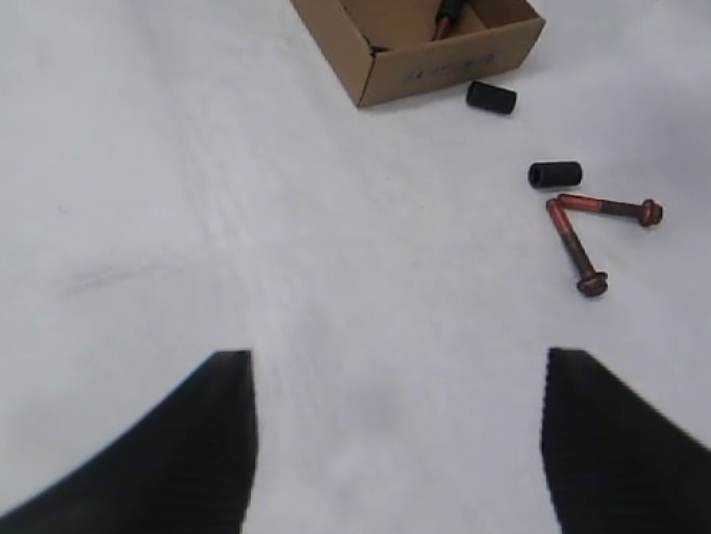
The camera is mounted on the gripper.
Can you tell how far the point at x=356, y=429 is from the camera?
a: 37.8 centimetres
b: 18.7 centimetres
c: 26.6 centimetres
a: 37.8 centimetres
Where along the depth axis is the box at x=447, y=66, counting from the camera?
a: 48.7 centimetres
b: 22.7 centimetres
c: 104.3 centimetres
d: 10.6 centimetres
a: 48.7 centimetres
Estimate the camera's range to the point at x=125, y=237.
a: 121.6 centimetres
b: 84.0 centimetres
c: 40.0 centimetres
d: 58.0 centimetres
c: 40.0 centimetres
